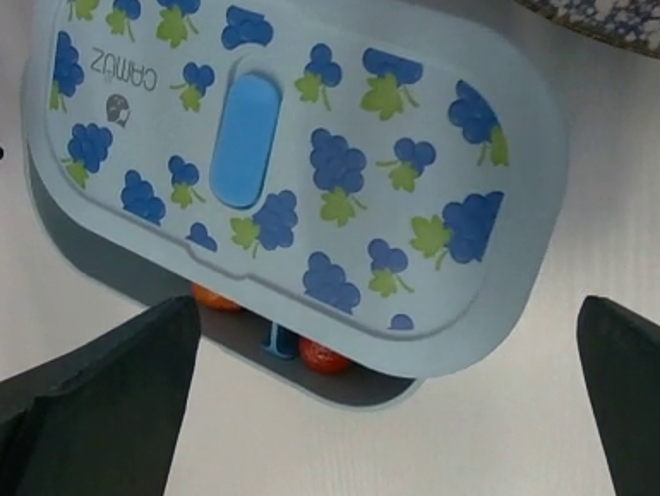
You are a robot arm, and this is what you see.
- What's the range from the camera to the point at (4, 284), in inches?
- The depth is 16.0 inches.
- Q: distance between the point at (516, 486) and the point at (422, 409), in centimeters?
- 4.6 centimeters or so.
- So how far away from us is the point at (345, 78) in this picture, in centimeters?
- 18.0 centimeters, roughly.
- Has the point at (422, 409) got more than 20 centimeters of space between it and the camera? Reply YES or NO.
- YES.
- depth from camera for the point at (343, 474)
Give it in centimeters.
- The point at (343, 474) sits about 30.2 centimeters away.
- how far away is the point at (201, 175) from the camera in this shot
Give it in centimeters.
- Depth: 21.5 centimeters.
